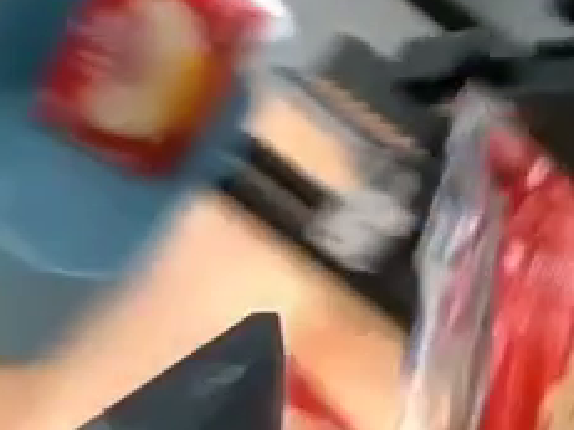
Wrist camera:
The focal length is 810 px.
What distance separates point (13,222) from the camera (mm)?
564
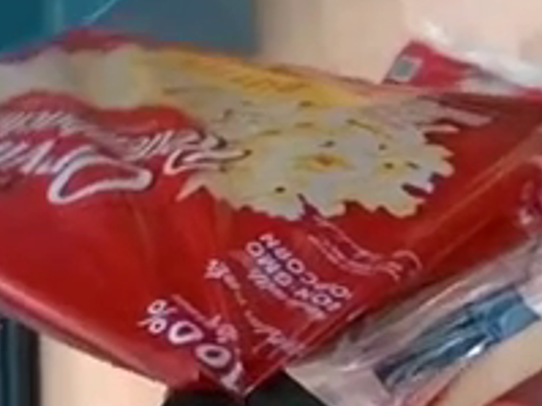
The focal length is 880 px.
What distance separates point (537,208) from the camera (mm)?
129
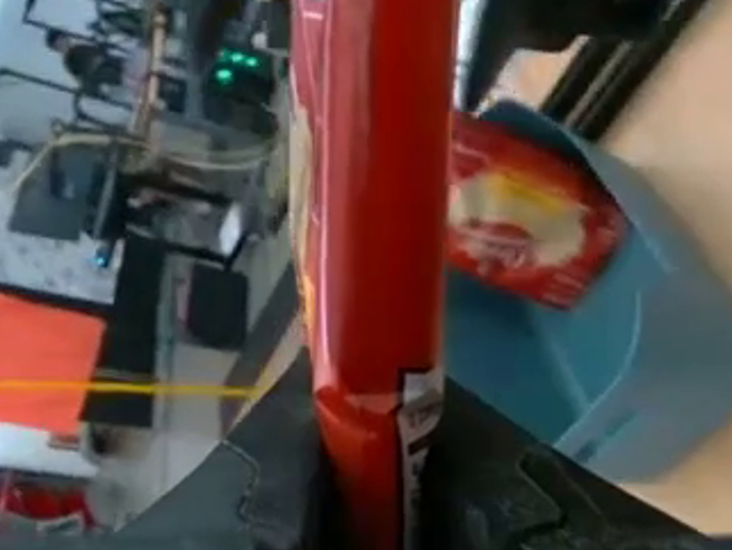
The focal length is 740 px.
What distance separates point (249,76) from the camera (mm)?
5042
